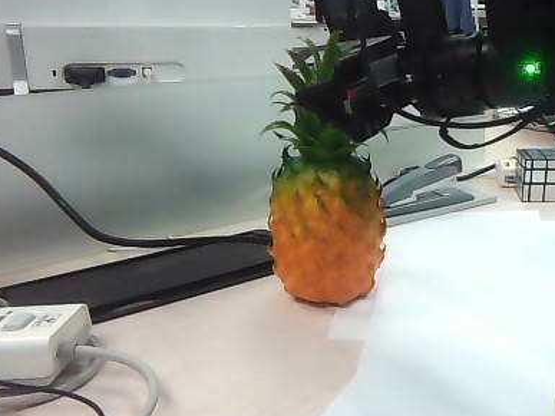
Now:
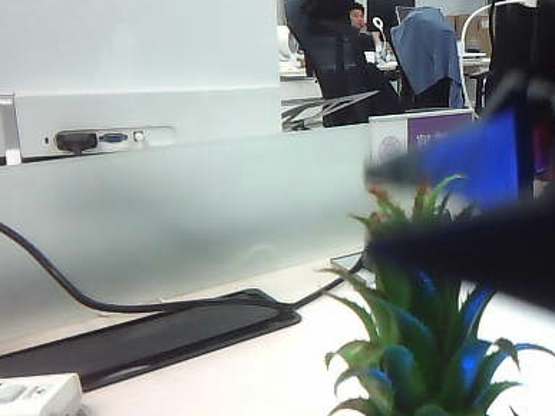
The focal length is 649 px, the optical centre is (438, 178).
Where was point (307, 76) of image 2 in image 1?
[317, 23]
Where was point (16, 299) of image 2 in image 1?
[25, 230]
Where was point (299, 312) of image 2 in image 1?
hidden
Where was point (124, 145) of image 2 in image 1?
[132, 80]
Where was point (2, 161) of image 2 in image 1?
[9, 92]
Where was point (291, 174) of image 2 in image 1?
hidden
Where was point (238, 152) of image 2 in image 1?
[249, 91]
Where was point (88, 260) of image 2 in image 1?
[97, 194]
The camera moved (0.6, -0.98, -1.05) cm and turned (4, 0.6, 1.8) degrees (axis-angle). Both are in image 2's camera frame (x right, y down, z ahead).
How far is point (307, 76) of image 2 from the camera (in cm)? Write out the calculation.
Match in image 1: (317, 23)
Lens distortion: small
Corrected for the turn = (317, 23) rotated by (-4, -0.6, -1.8) degrees = (308, 74)
Disparity in y = 74 - 76 = -2 px, too small to triangulate
Depth by eye ≈ 262.4 cm
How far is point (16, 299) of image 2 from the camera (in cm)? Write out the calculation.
Match in image 1: (25, 230)
Lens distortion: small
Corrected for the turn = (25, 230) rotated by (-4, -0.6, -1.8) degrees = (14, 290)
Disparity in y = 290 - 299 = -9 px, too small to triangulate
Depth by eye ≈ 61.7 cm
